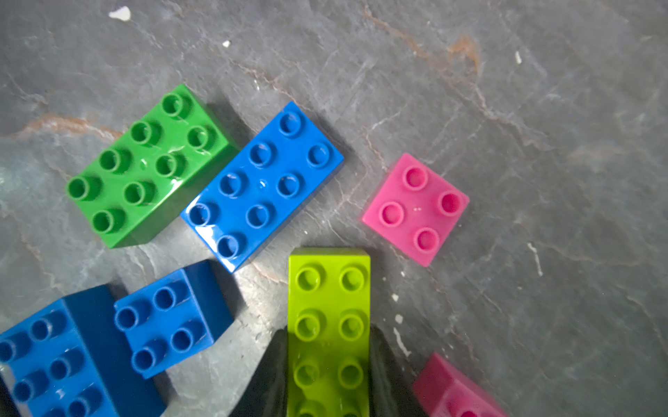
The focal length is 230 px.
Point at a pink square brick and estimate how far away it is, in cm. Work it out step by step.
Location: (415, 209)
Opposite edges: (381, 186), (449, 234)
Size in pixels = sqrt((449 - 381)^2 + (234 - 186)^2) = 83 px
Actual size: about 3.2 cm
Depth = focal length * actual size / size in pixels = 230 * 3.2 / 83 = 8.9 cm
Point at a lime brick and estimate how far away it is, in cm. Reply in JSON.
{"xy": [328, 288], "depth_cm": 8.9}
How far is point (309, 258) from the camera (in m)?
0.090
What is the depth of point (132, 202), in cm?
9.2
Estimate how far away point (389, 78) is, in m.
0.115
